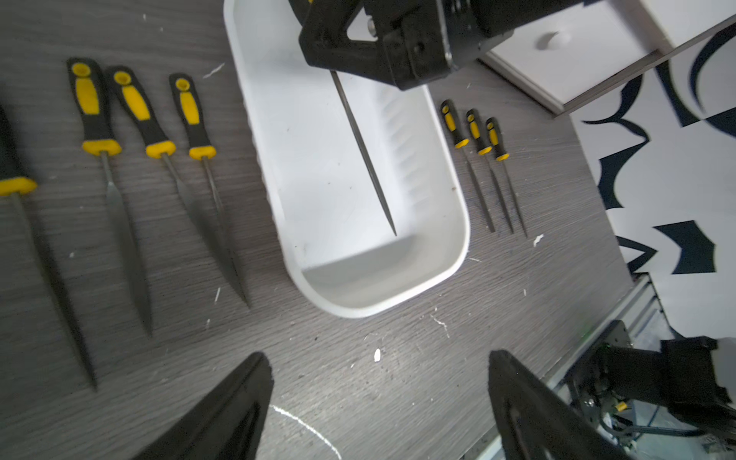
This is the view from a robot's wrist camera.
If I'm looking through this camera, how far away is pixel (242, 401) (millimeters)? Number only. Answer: 78
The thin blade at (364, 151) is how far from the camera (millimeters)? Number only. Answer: 271
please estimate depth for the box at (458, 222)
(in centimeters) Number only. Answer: 23.3
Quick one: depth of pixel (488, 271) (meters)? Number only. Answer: 0.329
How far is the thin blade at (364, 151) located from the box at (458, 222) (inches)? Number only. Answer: 4.6
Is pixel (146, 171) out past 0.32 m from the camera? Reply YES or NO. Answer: NO.
